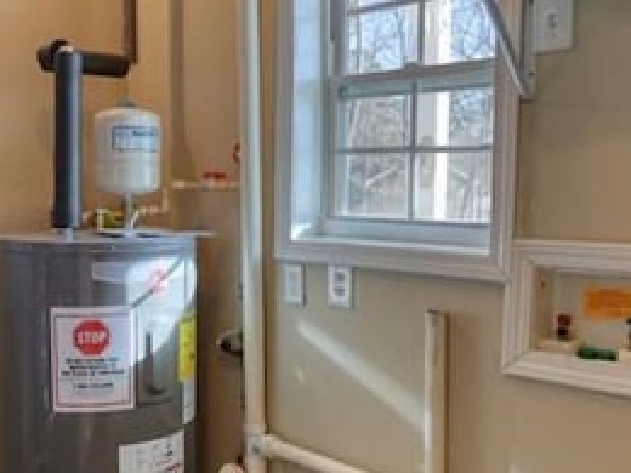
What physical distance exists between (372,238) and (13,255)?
972 mm

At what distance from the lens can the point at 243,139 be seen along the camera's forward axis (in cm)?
213

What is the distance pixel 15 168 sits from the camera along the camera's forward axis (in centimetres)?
229

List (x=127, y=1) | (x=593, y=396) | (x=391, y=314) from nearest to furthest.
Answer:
(x=593, y=396), (x=391, y=314), (x=127, y=1)

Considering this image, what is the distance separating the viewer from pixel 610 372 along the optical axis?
5.29 feet

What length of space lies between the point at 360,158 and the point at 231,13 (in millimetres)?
596

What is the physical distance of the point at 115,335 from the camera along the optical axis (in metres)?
1.89

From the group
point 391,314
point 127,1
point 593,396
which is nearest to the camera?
point 593,396

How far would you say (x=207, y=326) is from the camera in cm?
239

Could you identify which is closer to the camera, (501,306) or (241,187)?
(501,306)

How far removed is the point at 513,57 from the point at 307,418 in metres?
1.11

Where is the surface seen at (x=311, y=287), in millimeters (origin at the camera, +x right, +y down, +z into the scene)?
(-21, 143, 2111)

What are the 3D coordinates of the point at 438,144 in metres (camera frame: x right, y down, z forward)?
(0.30, -0.24, 2.00)

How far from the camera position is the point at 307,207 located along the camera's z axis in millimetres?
2158

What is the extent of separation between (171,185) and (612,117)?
1.31 meters

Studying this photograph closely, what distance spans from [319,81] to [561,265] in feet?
2.83

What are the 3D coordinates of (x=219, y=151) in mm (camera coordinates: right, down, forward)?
(-308, -265, 2321)

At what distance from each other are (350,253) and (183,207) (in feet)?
2.34

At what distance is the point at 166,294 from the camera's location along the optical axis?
1997 millimetres

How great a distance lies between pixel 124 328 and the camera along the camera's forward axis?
191 cm

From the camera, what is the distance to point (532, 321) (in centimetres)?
172

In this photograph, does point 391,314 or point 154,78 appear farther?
point 154,78

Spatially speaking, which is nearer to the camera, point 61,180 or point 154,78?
point 61,180
